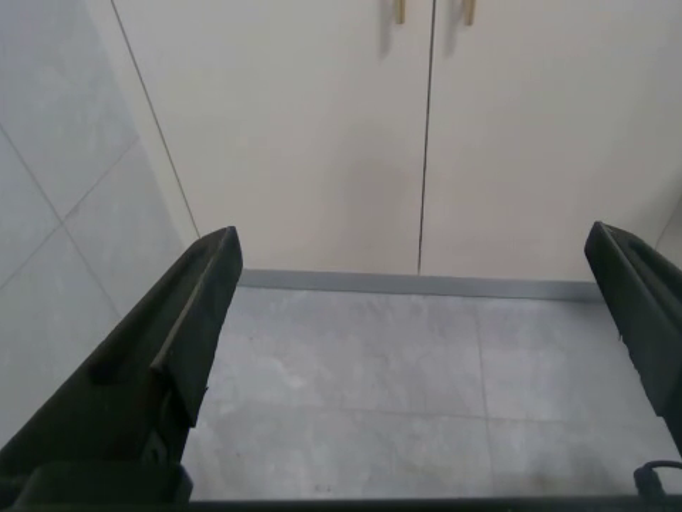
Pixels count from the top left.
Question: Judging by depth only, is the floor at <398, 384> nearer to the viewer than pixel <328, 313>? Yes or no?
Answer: yes

